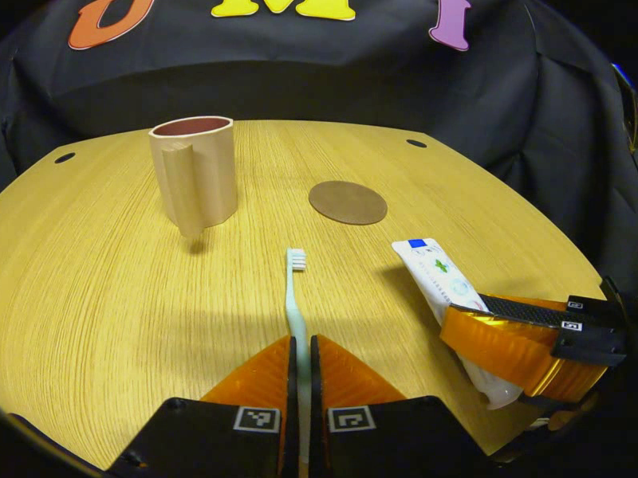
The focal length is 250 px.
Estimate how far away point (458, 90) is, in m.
0.499
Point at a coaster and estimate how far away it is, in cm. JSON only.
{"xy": [341, 199], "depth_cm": 28.2}
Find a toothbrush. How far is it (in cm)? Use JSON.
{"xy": [295, 255], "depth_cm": 20.1}
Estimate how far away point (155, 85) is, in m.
0.427
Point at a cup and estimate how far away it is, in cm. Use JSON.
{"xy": [192, 139], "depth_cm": 16.1}
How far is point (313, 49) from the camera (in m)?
0.446
